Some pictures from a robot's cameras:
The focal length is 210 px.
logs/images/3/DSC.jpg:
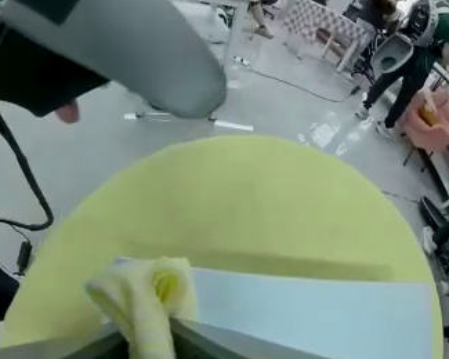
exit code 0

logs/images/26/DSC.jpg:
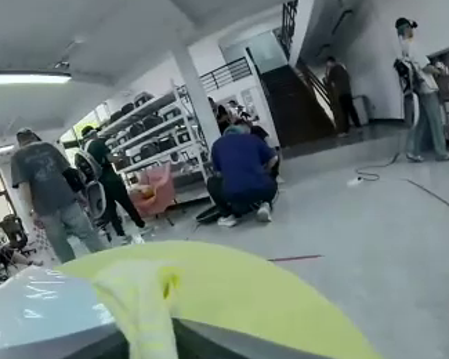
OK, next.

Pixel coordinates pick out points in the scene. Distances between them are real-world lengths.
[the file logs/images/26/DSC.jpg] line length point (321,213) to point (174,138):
234.2 cm
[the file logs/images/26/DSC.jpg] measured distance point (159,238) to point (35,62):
295.3 cm
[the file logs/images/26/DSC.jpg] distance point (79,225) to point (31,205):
47.8 cm
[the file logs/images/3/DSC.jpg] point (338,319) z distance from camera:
13.5 cm
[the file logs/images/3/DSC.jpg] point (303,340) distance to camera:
12.9 cm
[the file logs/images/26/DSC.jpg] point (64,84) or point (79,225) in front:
point (79,225)
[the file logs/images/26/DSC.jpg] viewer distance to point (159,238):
238.0 cm
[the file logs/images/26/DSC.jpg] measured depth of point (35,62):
193.8 cm
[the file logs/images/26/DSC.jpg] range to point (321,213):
193.6 cm
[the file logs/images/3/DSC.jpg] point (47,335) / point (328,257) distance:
29.0 cm
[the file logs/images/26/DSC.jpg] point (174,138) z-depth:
328.8 cm
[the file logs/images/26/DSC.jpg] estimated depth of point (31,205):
123.5 cm
